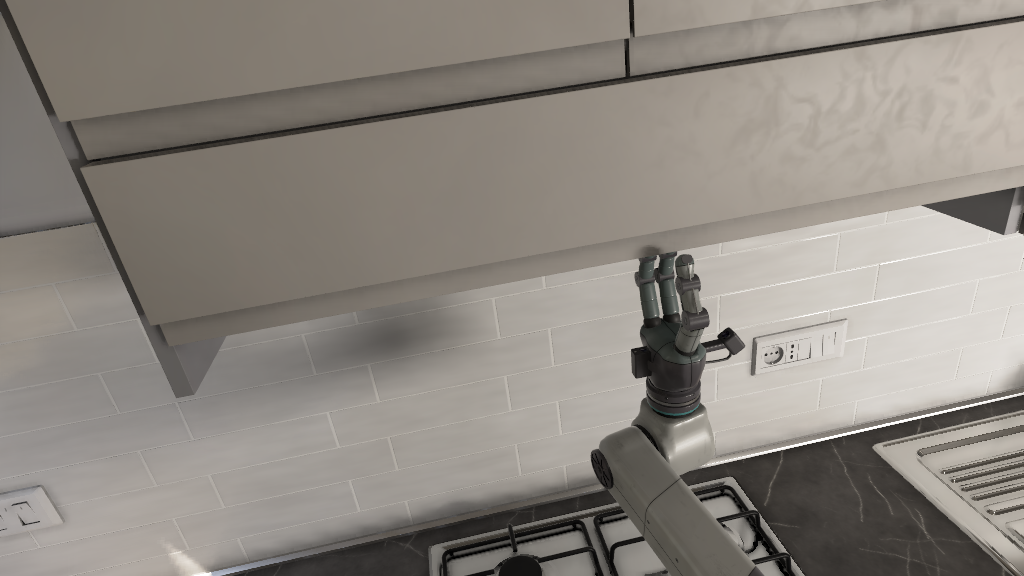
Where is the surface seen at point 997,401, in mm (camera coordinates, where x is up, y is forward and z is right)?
(-235, 1226, 1007)

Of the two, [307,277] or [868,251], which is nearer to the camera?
[307,277]

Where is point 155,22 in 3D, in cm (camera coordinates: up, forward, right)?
(19.2, 42.7, -25.7)

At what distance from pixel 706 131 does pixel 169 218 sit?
0.466m

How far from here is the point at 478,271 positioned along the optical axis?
566 millimetres

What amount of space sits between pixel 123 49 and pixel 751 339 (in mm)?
995

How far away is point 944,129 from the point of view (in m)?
0.573

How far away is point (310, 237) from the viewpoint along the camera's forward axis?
51.0 cm

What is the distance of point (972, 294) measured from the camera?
1.115 metres

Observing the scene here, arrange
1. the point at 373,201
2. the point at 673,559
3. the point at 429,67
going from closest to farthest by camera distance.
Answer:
the point at 429,67
the point at 373,201
the point at 673,559

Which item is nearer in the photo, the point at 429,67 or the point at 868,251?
the point at 429,67

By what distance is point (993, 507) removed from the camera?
3.281ft

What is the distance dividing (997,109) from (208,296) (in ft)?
2.497

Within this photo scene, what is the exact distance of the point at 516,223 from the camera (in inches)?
21.16

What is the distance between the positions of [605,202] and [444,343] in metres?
0.493

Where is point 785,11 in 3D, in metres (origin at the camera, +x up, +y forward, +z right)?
(0.234, 0.501, 0.232)

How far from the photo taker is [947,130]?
1.885 ft

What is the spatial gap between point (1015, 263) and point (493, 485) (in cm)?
105.8

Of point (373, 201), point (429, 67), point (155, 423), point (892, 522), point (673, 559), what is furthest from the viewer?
point (892, 522)

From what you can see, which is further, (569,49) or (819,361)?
(819,361)

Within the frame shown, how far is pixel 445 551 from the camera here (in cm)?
103.9

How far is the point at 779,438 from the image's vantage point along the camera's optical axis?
3.882 ft

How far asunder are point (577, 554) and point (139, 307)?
792 mm
